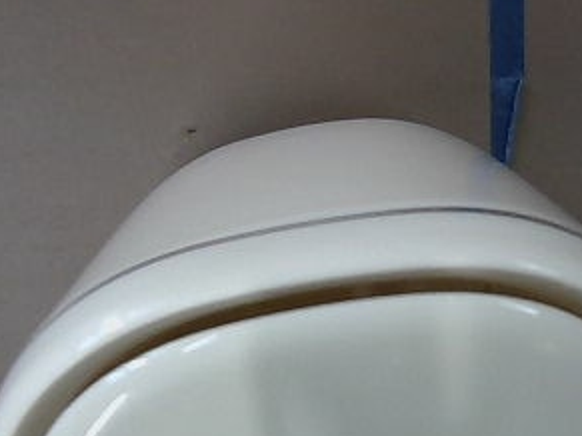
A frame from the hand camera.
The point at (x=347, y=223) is 4.7 in above the table.
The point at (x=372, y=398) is 5.2 in above the table.
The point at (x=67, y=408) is 5.2 in above the table.
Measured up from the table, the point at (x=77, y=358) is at 5.1 in.
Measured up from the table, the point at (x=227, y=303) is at 5.1 in.
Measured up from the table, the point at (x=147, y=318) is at 5.1 in.
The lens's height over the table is 10.4 in.
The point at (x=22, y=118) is 0.0 in above the table.
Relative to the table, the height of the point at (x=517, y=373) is 5.2 in.
